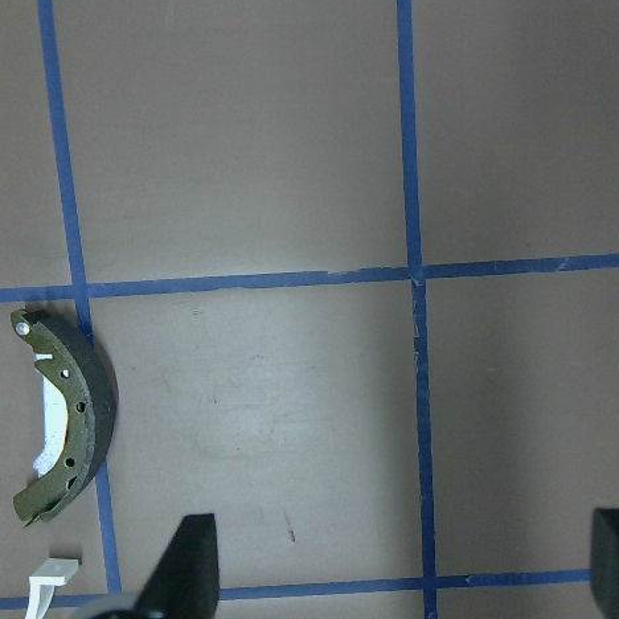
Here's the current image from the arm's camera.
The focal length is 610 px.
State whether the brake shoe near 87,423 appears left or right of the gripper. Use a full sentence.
Relative to the gripper, the brake shoe near 87,423 is on the left.
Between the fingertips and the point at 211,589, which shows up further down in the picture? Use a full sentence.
In the picture, the point at 211,589 appears further down.
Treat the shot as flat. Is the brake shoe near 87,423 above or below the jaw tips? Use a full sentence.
The brake shoe near 87,423 appears above the jaw tips in the shot.
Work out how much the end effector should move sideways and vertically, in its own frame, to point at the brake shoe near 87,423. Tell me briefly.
Move 20.0 centimetres to the left and 5.7 centimetres down.
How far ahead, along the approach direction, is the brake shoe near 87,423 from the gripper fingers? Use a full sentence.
Depth-wise, along the approach, the brake shoe near 87,423 lies in front of the fingers by 26.4 centimetres.
